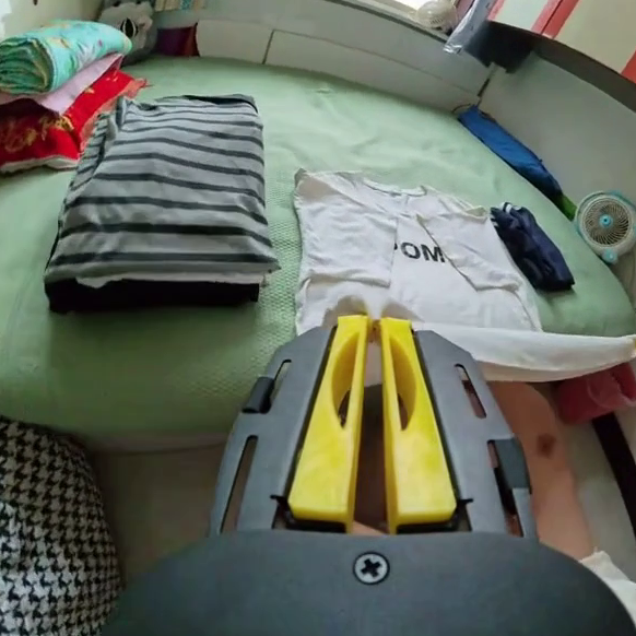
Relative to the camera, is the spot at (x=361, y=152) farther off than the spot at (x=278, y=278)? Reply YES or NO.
YES
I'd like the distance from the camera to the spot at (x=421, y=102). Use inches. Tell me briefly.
I'd say 66.3 in.
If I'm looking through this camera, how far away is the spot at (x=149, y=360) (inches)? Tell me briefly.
About 15.8 in.
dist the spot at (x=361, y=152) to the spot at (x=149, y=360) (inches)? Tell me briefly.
About 32.2 in, straight-line.
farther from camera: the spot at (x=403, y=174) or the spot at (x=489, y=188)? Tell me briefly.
I think the spot at (x=489, y=188).
